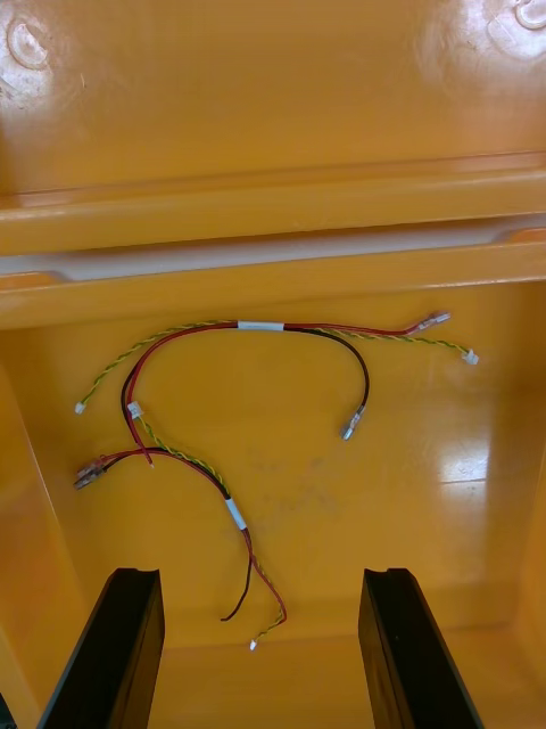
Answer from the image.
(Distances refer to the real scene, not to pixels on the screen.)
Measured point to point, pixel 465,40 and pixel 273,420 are 7.7 inches apart.
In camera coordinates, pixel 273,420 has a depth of 9.9 inches.
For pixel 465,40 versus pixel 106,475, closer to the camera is pixel 465,40.
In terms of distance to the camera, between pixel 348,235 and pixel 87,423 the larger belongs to pixel 87,423.
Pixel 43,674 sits 10.0 inches from the camera.
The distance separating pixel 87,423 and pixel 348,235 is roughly 6.8 inches.
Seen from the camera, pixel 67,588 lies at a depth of 11.4 inches.
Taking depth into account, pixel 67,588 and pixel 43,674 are 1.9 inches apart.
